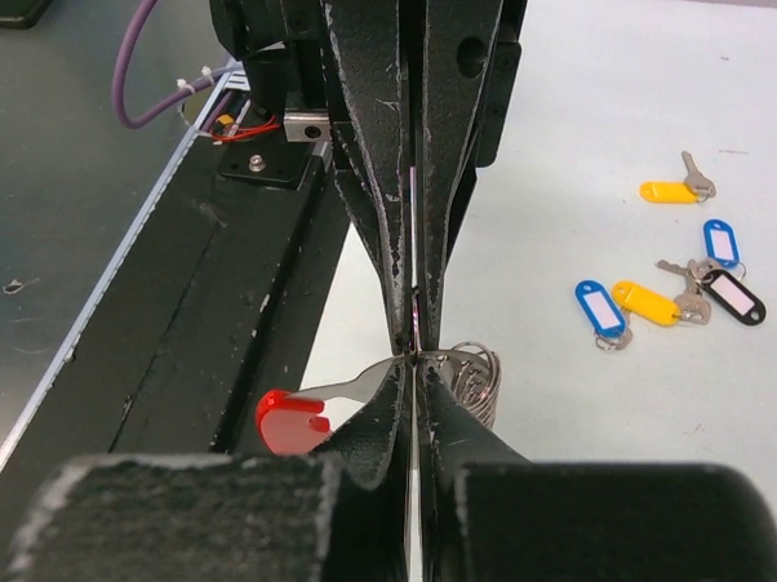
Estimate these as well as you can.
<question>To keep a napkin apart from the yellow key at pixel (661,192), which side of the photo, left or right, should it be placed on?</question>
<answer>left</answer>
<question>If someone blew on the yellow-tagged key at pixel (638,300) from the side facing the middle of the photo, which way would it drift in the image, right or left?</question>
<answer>right</answer>
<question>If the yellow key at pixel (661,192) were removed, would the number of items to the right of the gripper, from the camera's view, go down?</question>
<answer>yes</answer>
